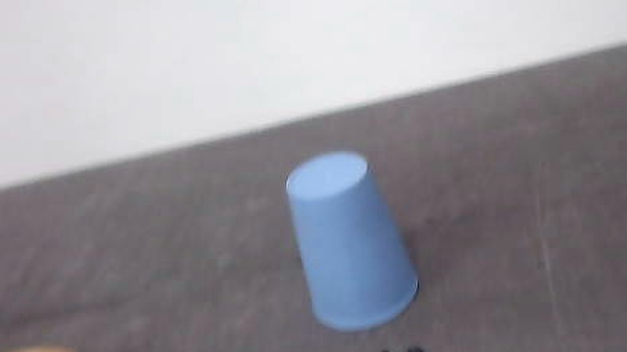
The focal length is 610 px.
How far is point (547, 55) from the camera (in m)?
0.741
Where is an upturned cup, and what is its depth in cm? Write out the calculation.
Pixel: (347, 242)
Endpoints: (331, 153), (373, 326)
Apparent size = √((373 − 331)² + (326 − 153)²) = 178 px
Actual size ≈ 12.6 cm
Distance from the camera = focal length × actual size / apparent size = 610 × 12.6 / 178 = 43.2 cm
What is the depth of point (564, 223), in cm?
48.5
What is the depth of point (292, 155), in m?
0.685
